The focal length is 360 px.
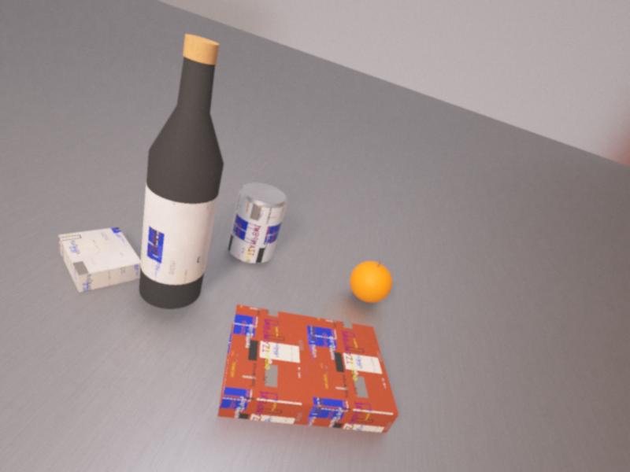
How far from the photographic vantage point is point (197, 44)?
32.1 centimetres

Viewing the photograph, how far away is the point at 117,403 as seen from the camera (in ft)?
1.106

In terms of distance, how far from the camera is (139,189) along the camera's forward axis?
66.2cm

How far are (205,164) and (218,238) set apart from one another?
256 mm

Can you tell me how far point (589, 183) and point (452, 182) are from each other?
60.51 inches

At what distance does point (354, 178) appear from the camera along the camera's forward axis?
3.472 feet

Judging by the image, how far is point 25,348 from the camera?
35.5 cm

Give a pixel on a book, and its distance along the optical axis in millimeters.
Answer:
[305, 372], 387 millimeters

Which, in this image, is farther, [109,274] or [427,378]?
[427,378]

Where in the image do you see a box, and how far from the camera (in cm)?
(99,258), 44.8 cm

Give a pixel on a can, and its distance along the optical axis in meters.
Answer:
(257, 223), 0.532 meters

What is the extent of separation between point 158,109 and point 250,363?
938 millimetres

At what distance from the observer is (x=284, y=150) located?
1.088 meters

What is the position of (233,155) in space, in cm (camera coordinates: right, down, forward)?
(-21.0, -20.7, 93.7)

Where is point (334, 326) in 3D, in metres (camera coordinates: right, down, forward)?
(0.024, 0.114, 0.460)

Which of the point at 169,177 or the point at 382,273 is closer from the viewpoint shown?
the point at 169,177

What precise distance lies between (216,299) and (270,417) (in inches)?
7.09

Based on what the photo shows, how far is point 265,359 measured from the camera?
0.386 m

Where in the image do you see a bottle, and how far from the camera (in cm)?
(182, 187), 36.6 cm

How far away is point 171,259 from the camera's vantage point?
0.410 meters
